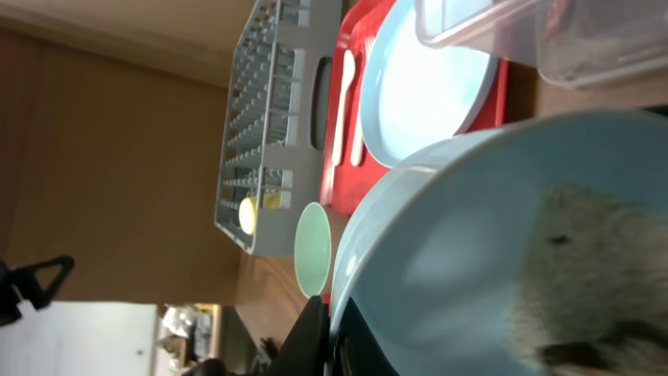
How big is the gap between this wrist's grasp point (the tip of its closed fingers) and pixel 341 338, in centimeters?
2.6

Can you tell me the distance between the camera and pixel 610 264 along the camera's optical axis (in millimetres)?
125

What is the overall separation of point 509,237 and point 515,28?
0.328 ft

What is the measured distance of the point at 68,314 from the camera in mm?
2151

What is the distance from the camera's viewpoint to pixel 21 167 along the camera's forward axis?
0.885 meters

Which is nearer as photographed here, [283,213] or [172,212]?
[283,213]

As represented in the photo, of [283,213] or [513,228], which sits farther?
[283,213]

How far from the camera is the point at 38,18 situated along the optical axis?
90.7cm

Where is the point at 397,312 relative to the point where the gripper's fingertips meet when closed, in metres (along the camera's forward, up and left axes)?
(0.038, -0.015, -0.026)

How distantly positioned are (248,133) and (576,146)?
66.3cm

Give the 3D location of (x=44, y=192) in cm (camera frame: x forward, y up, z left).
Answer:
(90.1, -1.6, 77.0)

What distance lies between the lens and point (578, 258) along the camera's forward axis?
0.128 m

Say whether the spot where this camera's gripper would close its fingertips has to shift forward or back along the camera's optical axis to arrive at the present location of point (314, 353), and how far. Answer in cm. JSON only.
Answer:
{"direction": "back", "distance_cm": 3.2}

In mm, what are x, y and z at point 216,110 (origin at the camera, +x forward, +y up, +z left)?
(1073, 244, 363)

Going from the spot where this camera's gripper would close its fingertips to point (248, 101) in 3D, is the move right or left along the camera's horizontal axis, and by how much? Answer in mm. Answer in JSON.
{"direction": "left", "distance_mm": 191}

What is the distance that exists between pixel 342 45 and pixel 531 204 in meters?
0.431

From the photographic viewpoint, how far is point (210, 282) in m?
1.043

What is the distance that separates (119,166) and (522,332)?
1085 mm

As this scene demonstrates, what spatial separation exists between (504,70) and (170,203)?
0.990m

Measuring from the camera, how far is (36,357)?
2089 mm

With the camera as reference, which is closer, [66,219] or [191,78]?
[66,219]

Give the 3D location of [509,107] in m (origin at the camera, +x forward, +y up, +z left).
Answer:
(0.243, 0.058, -0.129)

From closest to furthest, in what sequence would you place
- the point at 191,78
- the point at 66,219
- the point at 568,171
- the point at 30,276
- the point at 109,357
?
the point at 568,171, the point at 30,276, the point at 66,219, the point at 191,78, the point at 109,357

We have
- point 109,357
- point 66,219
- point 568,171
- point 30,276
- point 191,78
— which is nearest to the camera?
point 568,171

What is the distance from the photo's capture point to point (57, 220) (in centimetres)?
91.0

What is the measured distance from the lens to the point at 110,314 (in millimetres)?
2229

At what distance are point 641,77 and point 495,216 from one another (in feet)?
0.423
